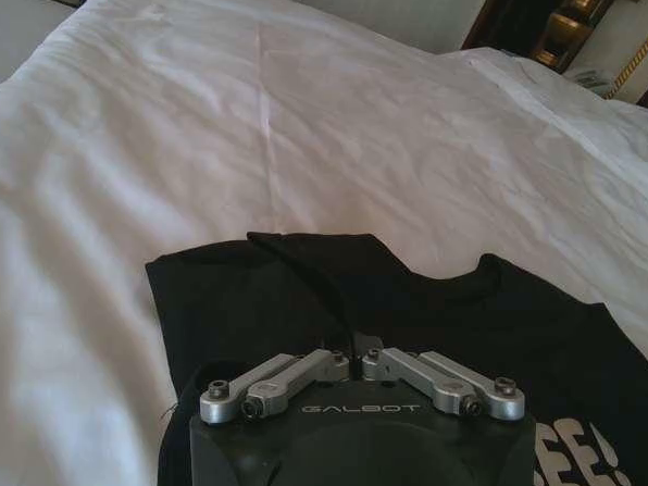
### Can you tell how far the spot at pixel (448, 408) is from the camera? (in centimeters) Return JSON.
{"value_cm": 12.8}

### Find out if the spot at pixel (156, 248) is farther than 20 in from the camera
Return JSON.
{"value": false}

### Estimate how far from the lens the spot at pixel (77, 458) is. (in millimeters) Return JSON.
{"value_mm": 206}

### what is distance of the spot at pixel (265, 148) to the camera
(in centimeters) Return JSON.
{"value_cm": 49.3}

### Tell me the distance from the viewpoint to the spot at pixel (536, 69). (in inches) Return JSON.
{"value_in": 62.9}

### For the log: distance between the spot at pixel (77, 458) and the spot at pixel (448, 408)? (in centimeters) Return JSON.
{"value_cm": 18.4}

